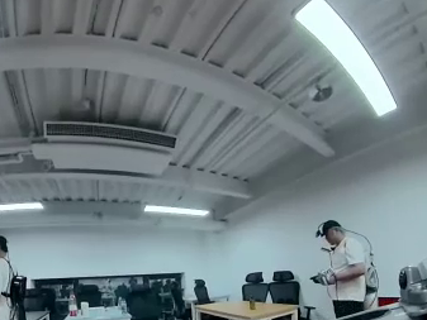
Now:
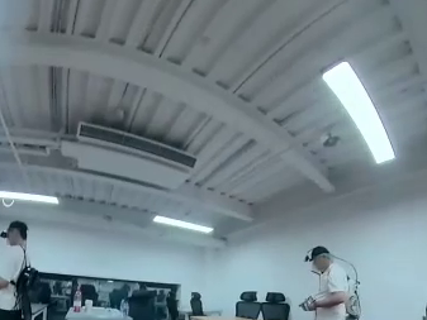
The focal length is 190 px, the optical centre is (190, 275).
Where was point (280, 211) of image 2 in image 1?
[279, 184]
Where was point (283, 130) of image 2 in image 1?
[267, 93]
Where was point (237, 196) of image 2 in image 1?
[230, 173]
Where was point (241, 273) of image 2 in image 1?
[245, 254]
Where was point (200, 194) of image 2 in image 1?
[190, 176]
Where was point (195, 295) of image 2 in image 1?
[199, 282]
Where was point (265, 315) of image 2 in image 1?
[274, 296]
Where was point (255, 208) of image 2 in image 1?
[251, 183]
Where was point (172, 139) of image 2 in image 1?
[148, 121]
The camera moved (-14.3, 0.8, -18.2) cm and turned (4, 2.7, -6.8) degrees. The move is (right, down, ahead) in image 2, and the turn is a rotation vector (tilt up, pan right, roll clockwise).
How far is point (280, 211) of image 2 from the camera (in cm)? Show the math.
Same point in image 1: (279, 184)
Lens distortion: too large to triangulate
Depth by eye: about 319.6 cm
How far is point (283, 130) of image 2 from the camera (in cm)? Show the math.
Same point in image 1: (267, 93)
Lens distortion: too large to triangulate
Depth by eye: about 170.5 cm
